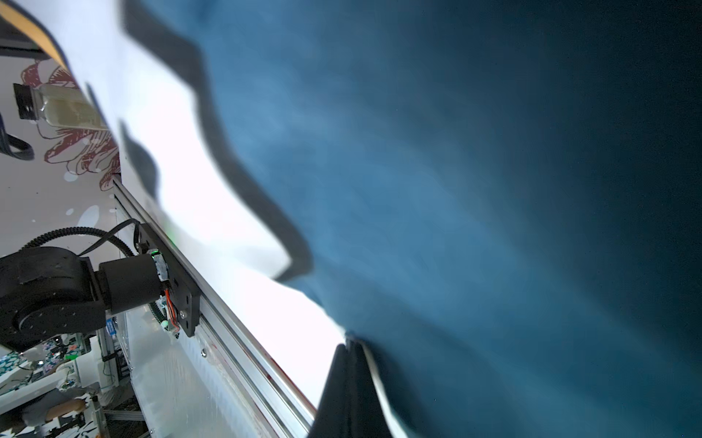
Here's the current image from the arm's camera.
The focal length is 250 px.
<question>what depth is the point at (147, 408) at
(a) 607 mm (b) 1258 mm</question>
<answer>(a) 607 mm</answer>
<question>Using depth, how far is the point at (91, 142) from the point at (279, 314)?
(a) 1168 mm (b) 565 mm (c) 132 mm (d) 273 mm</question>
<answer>(b) 565 mm</answer>
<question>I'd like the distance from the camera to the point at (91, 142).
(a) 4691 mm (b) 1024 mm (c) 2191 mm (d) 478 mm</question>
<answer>(d) 478 mm</answer>
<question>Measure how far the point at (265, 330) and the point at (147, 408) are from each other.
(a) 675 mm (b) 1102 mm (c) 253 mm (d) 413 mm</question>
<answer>(a) 675 mm</answer>
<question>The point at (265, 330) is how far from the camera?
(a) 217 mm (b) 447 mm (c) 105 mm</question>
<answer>(a) 217 mm</answer>
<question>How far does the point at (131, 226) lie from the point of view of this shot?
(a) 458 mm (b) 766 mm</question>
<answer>(a) 458 mm</answer>
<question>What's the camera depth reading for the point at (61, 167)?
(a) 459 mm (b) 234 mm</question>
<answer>(a) 459 mm</answer>
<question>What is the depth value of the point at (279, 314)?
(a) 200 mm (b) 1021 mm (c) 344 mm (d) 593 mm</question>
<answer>(a) 200 mm</answer>
